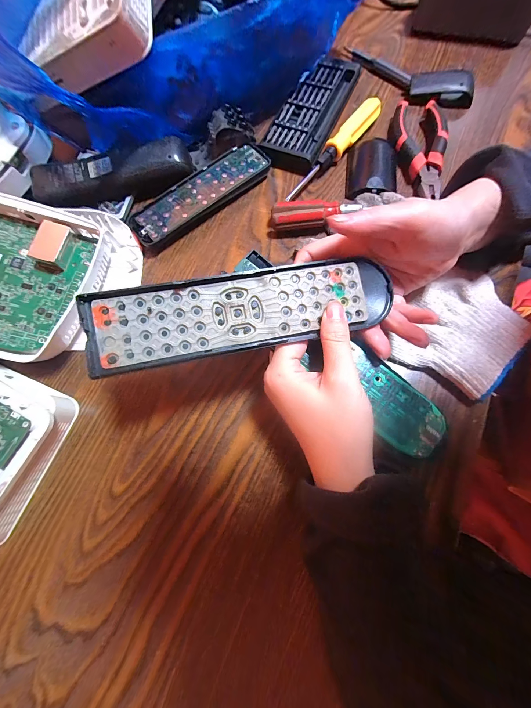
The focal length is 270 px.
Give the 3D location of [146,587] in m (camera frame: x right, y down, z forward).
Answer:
(-0.085, 0.166, 0.193)

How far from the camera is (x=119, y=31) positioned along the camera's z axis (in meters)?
0.22

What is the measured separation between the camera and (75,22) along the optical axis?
0.22 m

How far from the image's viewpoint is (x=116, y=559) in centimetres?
19.8

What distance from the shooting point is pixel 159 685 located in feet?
0.57

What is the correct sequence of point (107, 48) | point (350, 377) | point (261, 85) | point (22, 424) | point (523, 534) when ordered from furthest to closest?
1. point (523, 534)
2. point (261, 85)
3. point (107, 48)
4. point (22, 424)
5. point (350, 377)

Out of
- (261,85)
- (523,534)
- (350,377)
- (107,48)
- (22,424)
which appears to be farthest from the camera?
(523,534)

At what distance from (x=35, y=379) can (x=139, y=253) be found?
14.8 cm

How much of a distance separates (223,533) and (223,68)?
42.2 cm

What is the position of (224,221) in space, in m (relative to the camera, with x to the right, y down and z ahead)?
(-0.043, -0.136, 0.280)

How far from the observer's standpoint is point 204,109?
0.927 feet

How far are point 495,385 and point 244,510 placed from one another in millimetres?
212

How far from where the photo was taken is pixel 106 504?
20.9 cm

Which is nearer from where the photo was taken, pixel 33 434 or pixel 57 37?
pixel 33 434

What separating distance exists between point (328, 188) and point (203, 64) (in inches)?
6.59

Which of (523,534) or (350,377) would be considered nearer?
(350,377)

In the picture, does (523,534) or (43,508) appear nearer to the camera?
(43,508)

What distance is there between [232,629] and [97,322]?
0.22m

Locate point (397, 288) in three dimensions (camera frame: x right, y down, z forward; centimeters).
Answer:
(10.3, -5.1, 21.2)

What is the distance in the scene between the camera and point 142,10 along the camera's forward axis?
224 millimetres

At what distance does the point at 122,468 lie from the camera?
0.22 meters

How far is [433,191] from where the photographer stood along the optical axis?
10.34 inches

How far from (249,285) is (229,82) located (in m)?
0.26
